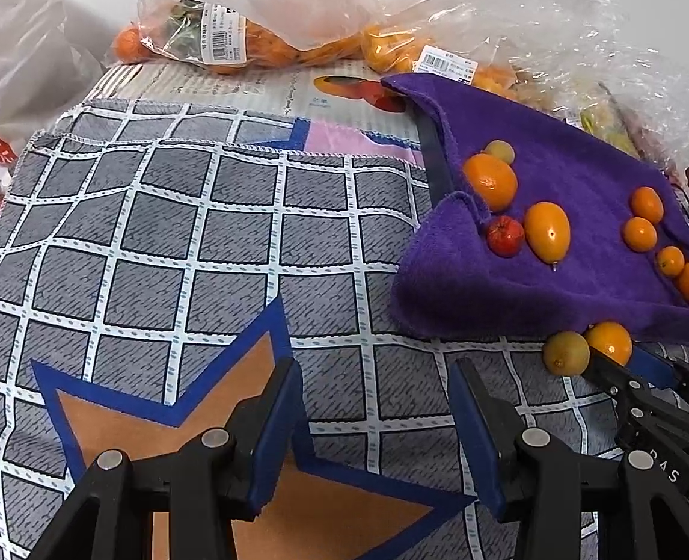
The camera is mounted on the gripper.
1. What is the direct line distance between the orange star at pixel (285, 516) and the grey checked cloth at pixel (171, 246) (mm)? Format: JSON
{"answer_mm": 137}
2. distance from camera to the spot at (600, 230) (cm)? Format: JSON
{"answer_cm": 26.6}
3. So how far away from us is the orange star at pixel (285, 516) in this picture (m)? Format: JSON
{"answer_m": 0.123}
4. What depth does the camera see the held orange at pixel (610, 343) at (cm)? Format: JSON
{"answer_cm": 17.7}
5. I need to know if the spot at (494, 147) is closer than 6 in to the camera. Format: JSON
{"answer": false}
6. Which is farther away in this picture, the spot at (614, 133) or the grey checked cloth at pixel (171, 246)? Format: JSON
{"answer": "spot at (614, 133)"}
